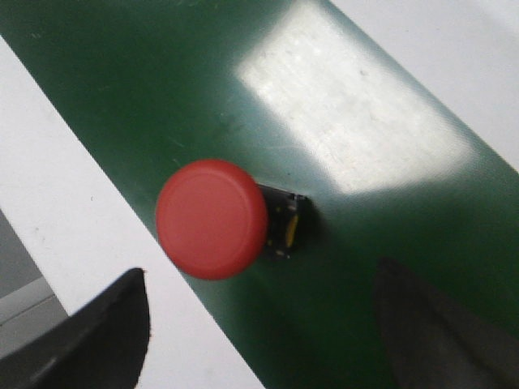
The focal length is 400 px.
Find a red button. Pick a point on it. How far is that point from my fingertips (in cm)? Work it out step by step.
Where the fingertips would meet: at (267, 294), depth ≈ 11.7 cm
Red button: at (212, 208), depth ≈ 11.8 cm
Ahead = object depth − fingertip depth = 11.8 − 11.7 = 0.1 cm
Right of the fingertips ≈ -1.6 cm
Down from the fingertips ≈ -2.5 cm
Total distance = √(ahead² + right² + down²) = √(0.1² + (-1.6)² + (-2.5)²) = 3.0 cm
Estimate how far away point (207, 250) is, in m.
0.117
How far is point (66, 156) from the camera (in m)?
0.319
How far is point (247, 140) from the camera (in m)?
0.203
